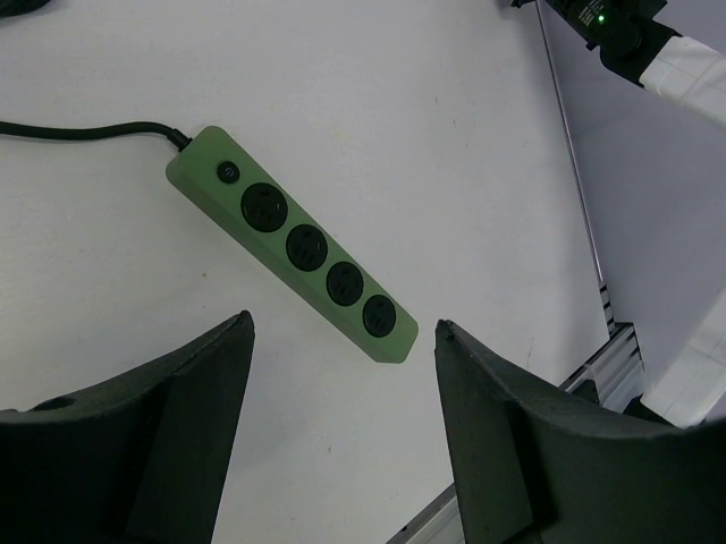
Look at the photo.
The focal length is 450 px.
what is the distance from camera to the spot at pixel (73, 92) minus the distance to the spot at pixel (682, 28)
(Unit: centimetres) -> -32.5 centimeters, approximately.
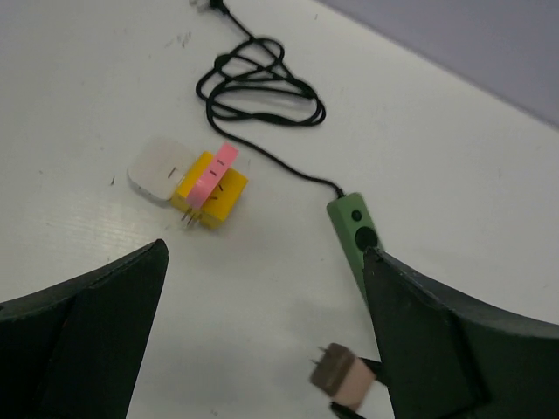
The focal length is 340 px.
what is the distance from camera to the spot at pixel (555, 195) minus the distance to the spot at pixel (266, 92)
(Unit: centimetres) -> 22.4 centimeters, approximately.
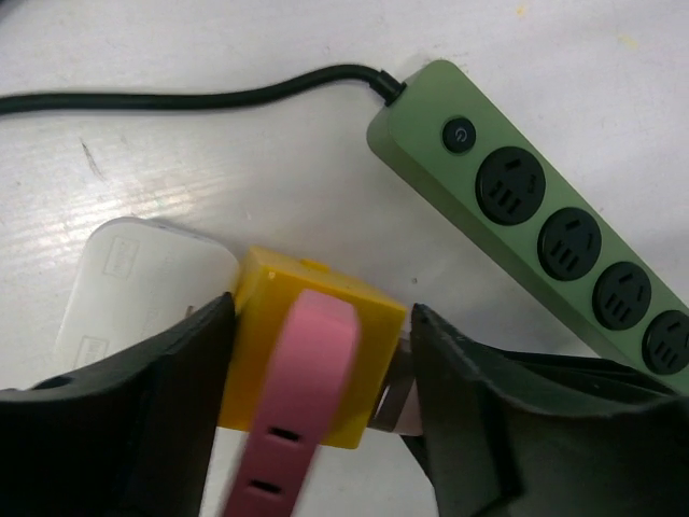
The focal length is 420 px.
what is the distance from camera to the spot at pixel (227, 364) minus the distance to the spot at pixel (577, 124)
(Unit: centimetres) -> -9.7 centimeters, approximately.
